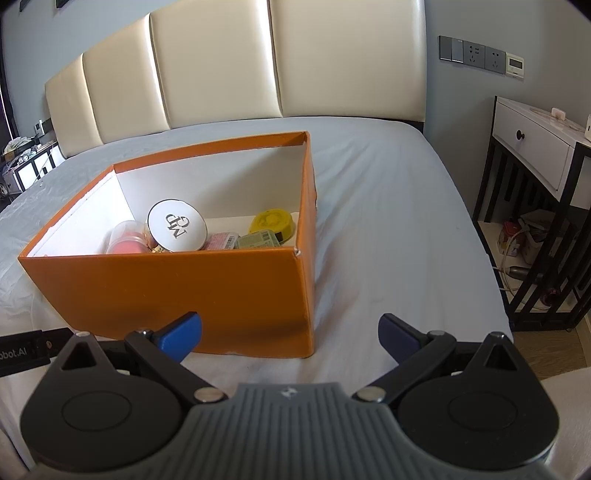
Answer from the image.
Depth estimate for the spot at pixel x=64, y=213, please.
[a] 164 millimeters
[b] 248 millimeters
=> b
Give the depth of the spot at pixel x=508, y=325 relative to the camera.
[a] 900 millimeters
[b] 102 millimeters
[c] 211 millimeters
[d] 436 millimeters
=> c
Less than 2000 millimeters from the camera: is that where the spot at pixel x=444, y=75 is?
[a] No
[b] Yes
=> b
